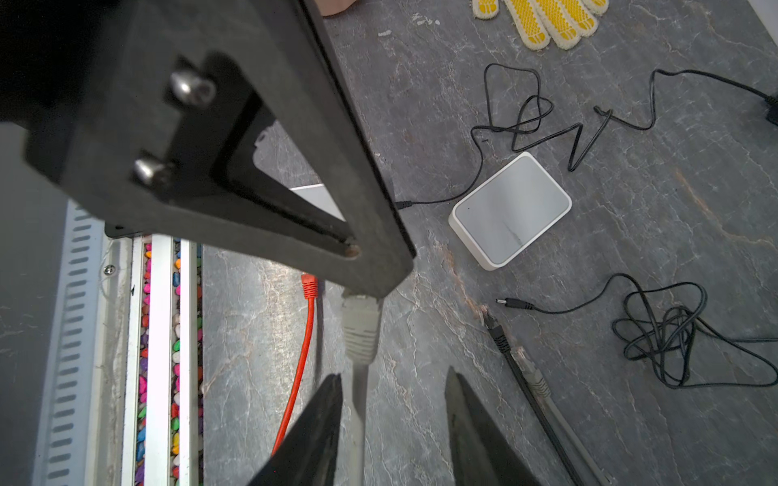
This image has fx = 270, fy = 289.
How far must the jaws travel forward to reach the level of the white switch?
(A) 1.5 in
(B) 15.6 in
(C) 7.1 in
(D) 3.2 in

C

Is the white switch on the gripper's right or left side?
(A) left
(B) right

B

